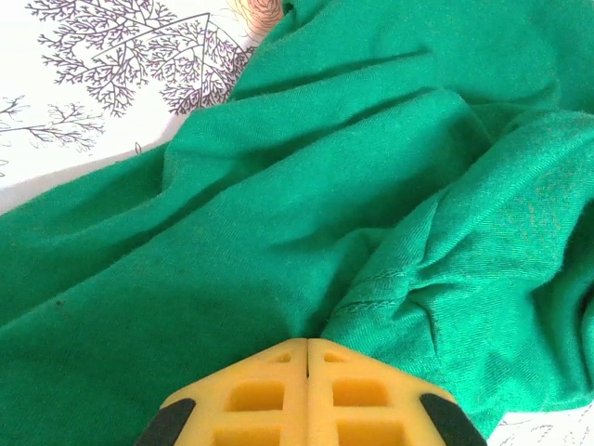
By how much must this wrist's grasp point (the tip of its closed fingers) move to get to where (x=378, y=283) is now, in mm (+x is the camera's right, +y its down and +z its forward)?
(19, -18, 4)

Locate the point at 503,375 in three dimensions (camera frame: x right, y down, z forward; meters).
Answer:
(0.064, 0.048, 0.112)

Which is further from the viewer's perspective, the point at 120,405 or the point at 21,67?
the point at 21,67

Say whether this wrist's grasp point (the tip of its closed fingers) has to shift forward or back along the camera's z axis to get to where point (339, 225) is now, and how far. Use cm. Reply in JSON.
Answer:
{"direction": "forward", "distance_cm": 2.6}

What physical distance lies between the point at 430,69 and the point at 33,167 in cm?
15.1

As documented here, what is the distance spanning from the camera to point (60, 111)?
120 millimetres

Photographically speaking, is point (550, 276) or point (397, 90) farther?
point (397, 90)

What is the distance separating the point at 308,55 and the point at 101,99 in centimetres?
7.5

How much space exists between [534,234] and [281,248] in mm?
77

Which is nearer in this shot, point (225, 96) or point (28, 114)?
point (28, 114)

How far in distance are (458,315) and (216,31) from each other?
0.139 metres

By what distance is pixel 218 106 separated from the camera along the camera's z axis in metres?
0.125

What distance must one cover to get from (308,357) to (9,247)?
83 millimetres

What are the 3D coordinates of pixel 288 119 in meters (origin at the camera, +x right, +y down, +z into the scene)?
(-0.004, -0.036, 0.125)

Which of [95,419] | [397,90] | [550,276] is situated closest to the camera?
[95,419]

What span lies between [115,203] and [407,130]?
102 millimetres

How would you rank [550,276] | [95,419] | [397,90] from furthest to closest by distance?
[397,90]
[550,276]
[95,419]

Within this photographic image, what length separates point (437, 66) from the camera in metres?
0.159

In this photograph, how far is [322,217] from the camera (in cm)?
11.7

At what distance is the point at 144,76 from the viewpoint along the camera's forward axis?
13.3cm

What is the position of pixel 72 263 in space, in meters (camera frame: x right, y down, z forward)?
(-0.063, 0.011, 0.100)

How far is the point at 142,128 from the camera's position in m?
0.131

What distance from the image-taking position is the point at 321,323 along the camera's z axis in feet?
0.342

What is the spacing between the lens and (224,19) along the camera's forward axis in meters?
0.149

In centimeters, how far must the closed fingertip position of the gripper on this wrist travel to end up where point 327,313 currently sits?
1.6

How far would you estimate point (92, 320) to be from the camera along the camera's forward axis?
0.094 m

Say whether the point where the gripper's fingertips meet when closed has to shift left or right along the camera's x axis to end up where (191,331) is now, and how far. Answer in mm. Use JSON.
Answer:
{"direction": "left", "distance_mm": 31}
